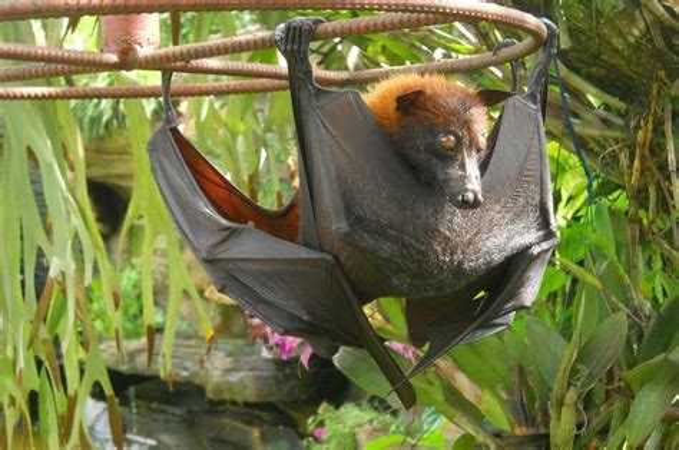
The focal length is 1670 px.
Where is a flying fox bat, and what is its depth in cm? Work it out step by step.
Pixel: (376, 218)
Endpoints: (169, 209), (553, 221)
Size in pixels = sqrt((553 - 169)**2 + (221 - 209)**2) = 384 px
Physical size ~ 25.0 cm
Distance = focal length * physical size / size in pixels = 1670 * 25.0 / 384 = 108.7 cm
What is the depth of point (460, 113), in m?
1.09
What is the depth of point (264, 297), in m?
1.14
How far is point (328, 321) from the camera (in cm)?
112.0
